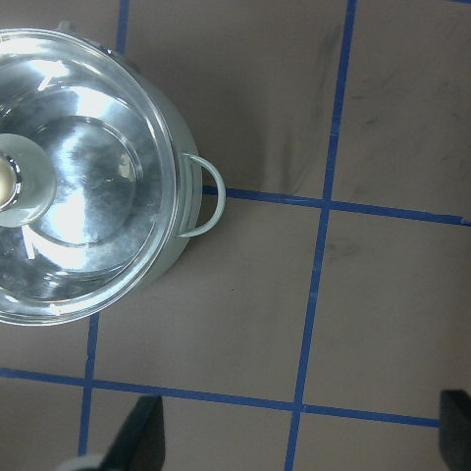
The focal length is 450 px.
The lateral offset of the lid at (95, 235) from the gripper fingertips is 7 inches left.
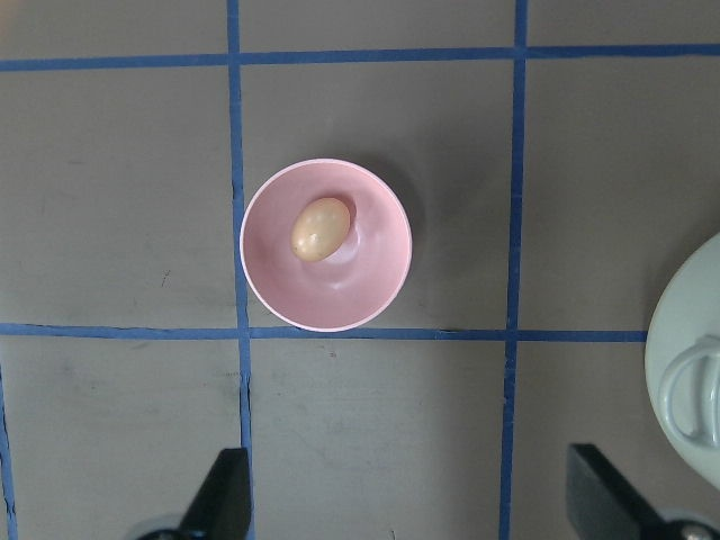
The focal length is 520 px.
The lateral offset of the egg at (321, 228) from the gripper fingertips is 2 inches left.
